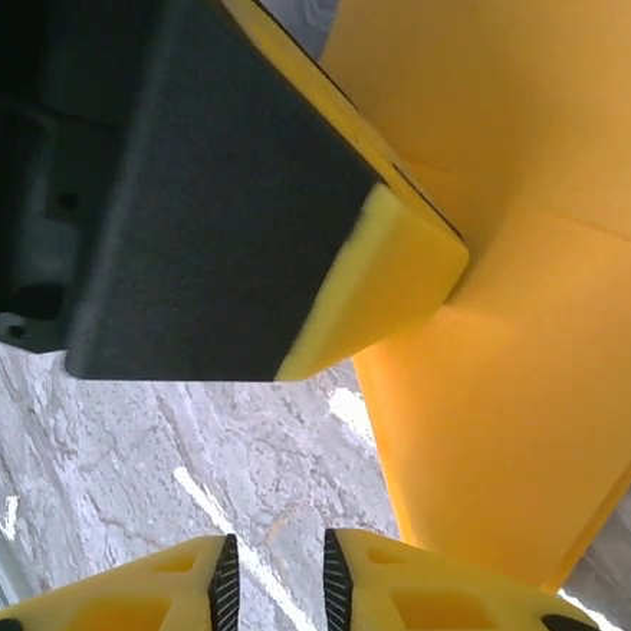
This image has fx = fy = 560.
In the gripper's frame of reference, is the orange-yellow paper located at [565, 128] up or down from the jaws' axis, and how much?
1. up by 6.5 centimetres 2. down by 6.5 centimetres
1
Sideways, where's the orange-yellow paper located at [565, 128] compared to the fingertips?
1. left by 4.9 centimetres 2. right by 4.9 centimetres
2
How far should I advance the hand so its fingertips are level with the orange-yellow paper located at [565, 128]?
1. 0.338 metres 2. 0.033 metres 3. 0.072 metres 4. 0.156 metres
2
